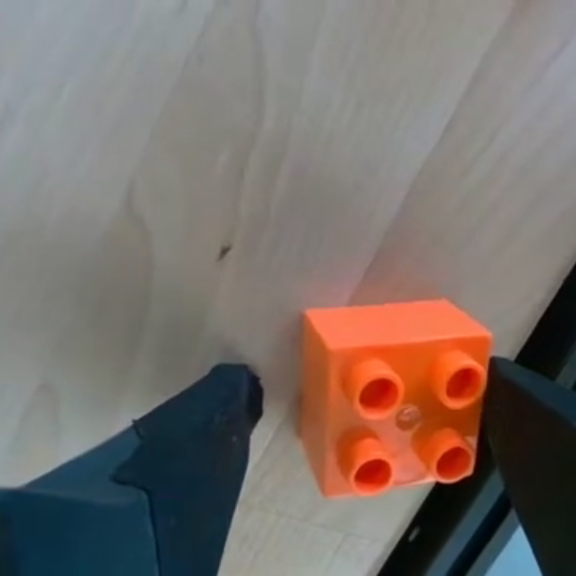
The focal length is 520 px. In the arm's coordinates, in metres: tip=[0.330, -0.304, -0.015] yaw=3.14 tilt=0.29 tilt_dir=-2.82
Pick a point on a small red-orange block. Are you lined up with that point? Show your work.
Small red-orange block: pixel (396, 397)
Going straight down, the gripper lands at: (359, 383)
Error right in the picture ≈ -0.002 m
Error up in the picture ≈ 0.007 m (as if seen from straight overhead; perspective puts the point's pixel below the landing spot)
Picture right, in the arm's axes = (cos(yaw), sin(yaw)) = (cos(3.14), sin(3.14)) = (-1.000, 0.002)
Picture up, in the arm's axes = (-sin(yaw), cos(yaw)) = (-0.002, -1.000)
Move = error right * picture right + error up * picture up = -0.002 * (-1.000, 0.002) + 0.007 * (-0.002, -1.000) = (0.002, -0.007) m
New position = tip + move = (0.330, -0.304) + (0.002, -0.007) = (0.332, -0.311) m
Length of the move = sqrt(0.002^2 + (-0.007)^2) = 0.007 m
Lined up (within 0.02 m)? 0.007 < 0.02, so yes
